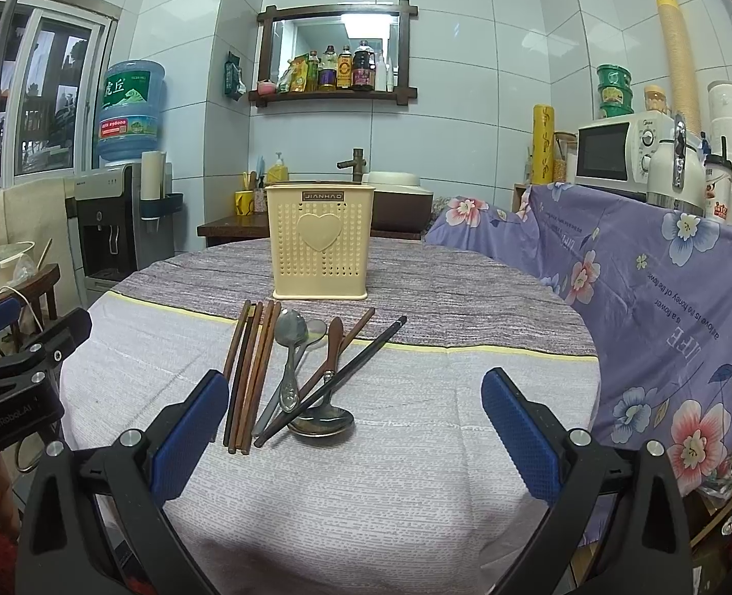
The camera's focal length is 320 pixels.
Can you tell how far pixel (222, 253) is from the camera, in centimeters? About 65 cm.
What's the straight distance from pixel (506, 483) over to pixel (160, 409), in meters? About 0.26 m.
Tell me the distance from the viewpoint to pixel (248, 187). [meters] About 1.34 m.
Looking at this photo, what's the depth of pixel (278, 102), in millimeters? About 1248 mm.
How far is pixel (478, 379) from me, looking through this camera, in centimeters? About 27 cm.
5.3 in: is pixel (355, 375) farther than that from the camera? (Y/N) Y.
